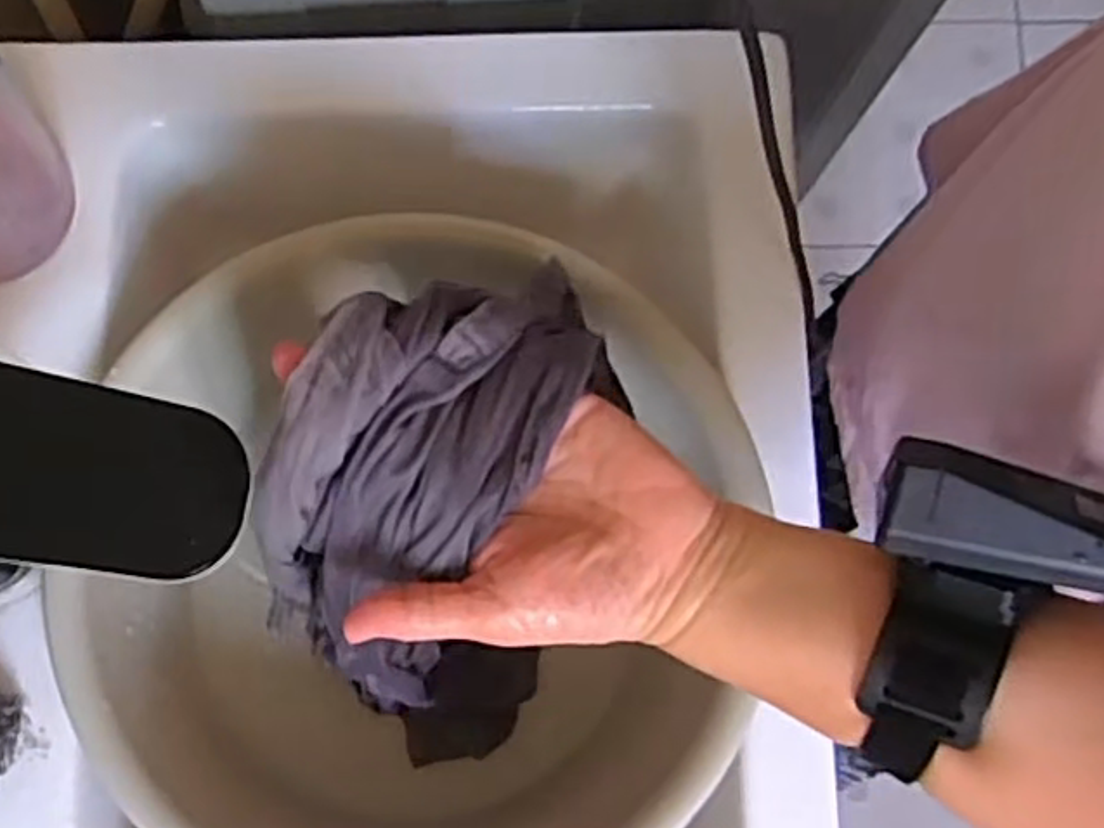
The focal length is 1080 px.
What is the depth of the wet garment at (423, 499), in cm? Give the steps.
Endpoints: (569, 281), (409, 760)
True size ≈ 18.7 cm
Apparent size = √((569 − 409)² + (760 − 281)²) = 505 px
Distance = focal length × true size ÷ apparent size = 1080 × 18.7 ÷ 505 = 40.0 cm
